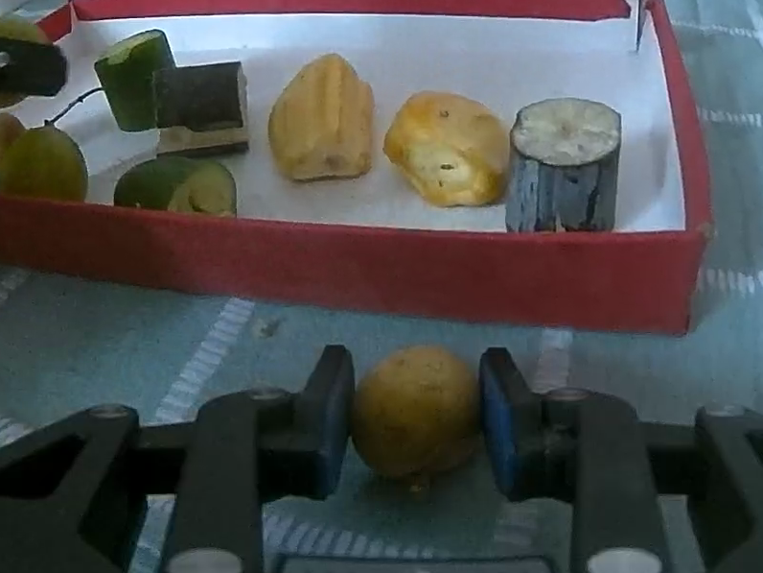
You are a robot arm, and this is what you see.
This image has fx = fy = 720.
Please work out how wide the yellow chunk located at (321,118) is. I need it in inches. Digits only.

1.5

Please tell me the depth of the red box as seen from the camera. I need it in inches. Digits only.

6.9

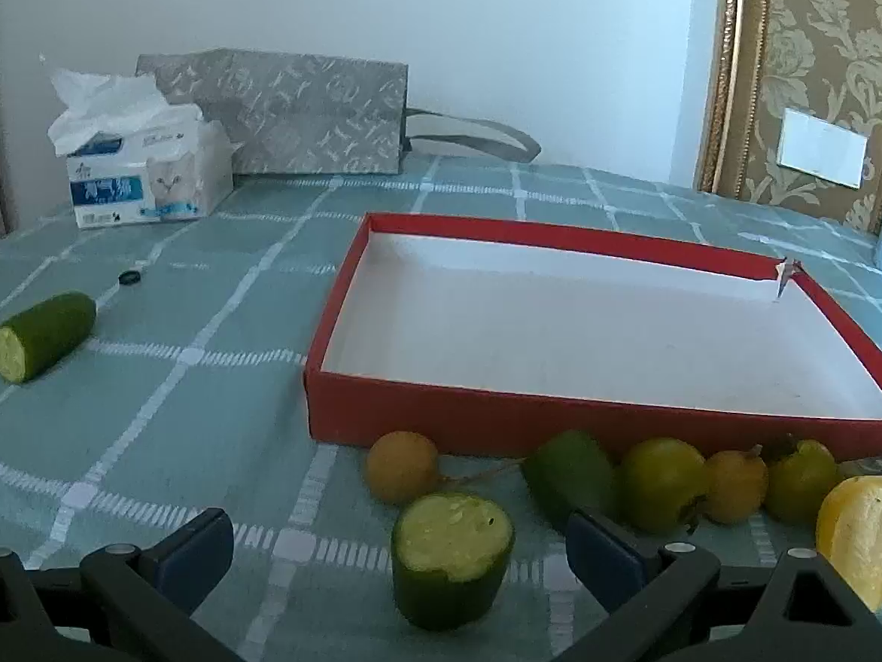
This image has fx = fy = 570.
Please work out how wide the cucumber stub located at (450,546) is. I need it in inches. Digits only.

1.3

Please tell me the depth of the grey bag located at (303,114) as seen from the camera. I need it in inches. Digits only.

20.5

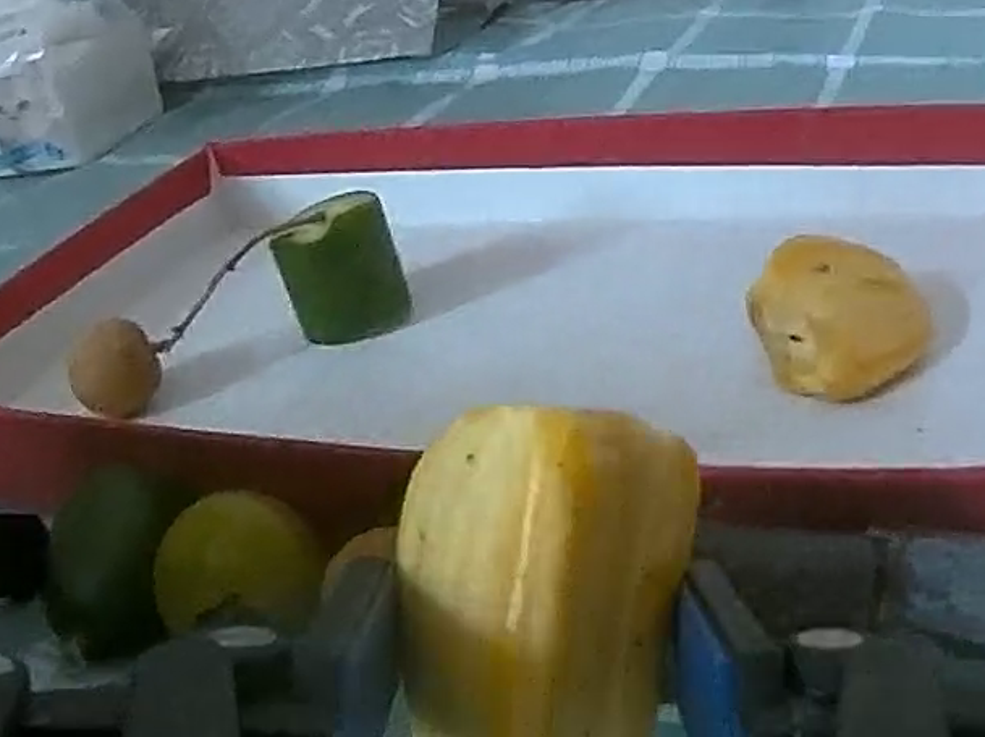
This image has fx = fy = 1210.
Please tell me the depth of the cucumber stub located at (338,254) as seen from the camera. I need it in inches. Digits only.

13.2

